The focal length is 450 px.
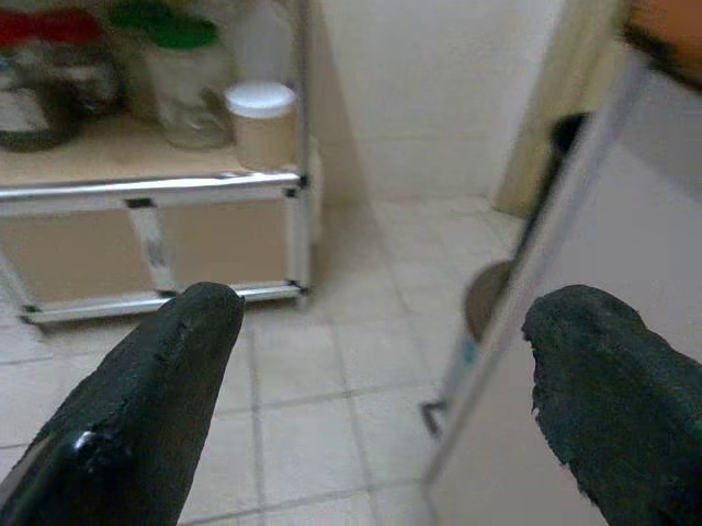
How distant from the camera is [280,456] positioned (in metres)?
0.80

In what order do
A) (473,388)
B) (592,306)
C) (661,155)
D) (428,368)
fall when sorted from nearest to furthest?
(592,306) → (661,155) → (473,388) → (428,368)

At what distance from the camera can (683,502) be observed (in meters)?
0.06

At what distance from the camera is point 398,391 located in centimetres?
89.5

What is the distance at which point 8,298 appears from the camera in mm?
853

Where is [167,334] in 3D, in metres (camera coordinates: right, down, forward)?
(-0.030, 0.012, 0.072)

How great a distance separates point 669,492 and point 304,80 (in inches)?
29.62

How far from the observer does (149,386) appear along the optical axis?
63 mm

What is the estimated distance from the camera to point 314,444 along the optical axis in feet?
2.69

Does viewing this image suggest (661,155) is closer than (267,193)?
Yes

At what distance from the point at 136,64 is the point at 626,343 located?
99.7 centimetres

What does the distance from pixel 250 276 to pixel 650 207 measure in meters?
0.80

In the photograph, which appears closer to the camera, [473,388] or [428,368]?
[473,388]

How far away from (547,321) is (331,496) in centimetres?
77.9

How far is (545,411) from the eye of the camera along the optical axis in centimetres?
9.2

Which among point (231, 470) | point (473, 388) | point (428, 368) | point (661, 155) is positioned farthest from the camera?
point (428, 368)

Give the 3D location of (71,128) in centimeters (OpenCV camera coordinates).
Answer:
(-54.7, -25.3, 86.5)

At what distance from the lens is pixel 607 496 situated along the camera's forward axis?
7.4 centimetres

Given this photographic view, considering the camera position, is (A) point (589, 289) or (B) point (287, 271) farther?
(B) point (287, 271)

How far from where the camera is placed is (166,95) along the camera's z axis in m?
0.82

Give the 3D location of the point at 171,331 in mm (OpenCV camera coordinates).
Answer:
(-29, 12, 73)

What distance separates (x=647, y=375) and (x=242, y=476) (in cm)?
83.2

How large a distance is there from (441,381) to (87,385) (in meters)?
0.91
